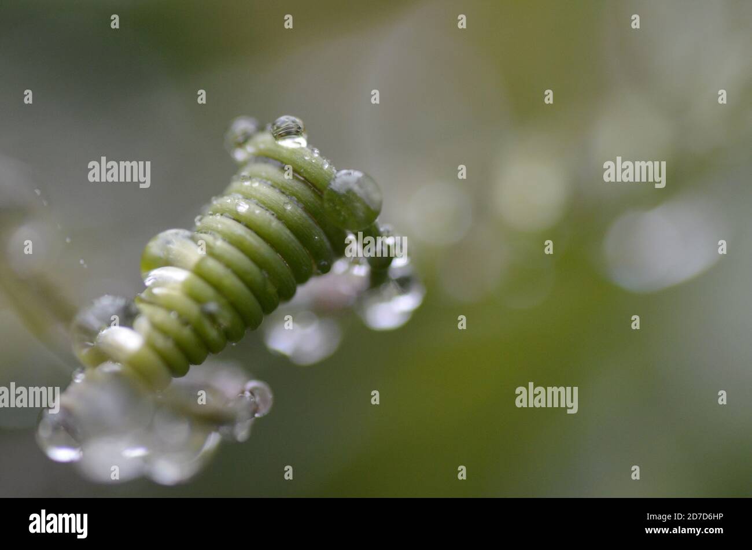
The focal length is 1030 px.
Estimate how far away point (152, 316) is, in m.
0.030
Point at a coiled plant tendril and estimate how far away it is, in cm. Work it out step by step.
Location: (218, 290)
Opposite edges: (59, 458), (332, 167)
Span in pixels = √((332 − 59)² + (458 − 167)²) = 399 px
Physical span ≈ 1.2 cm
Depth = focal length × physical span ÷ span in pixels = 1030 × 1.2 ÷ 399 = 3.1 cm
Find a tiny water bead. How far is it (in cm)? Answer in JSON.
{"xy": [353, 200], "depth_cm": 3.1}
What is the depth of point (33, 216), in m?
0.046
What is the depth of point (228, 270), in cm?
3.1
